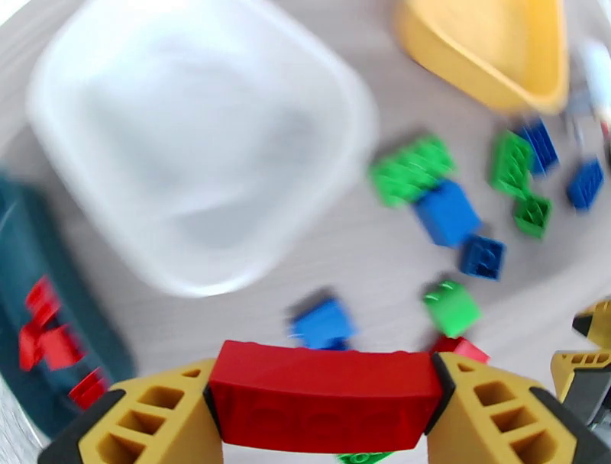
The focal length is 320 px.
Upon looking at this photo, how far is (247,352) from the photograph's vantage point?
3.13 inches

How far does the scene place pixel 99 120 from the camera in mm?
207

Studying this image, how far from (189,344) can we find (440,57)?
29.6 cm

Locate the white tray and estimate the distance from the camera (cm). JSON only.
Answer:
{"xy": [335, 91], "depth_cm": 18.7}

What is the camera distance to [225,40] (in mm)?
219

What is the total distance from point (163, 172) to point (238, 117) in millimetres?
70

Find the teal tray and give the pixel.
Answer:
(12, 252)

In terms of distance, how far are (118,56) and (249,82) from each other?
129 mm

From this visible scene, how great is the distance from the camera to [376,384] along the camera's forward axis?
74 mm

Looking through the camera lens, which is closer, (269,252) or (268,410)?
(268,410)

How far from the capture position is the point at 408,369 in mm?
79

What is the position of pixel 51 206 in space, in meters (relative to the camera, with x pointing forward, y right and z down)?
(0.206, -0.233, -0.017)

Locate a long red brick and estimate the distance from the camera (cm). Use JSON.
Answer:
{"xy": [321, 416], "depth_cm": 7.1}

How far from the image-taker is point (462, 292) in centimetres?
22.5

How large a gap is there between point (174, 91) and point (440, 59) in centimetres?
21.0

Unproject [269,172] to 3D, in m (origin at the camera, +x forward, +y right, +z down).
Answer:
(0.228, -0.033, -0.038)

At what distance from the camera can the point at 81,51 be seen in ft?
0.579

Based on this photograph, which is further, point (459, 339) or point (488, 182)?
point (488, 182)

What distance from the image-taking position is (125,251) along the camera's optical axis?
21.7 cm

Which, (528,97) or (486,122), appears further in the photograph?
(486,122)
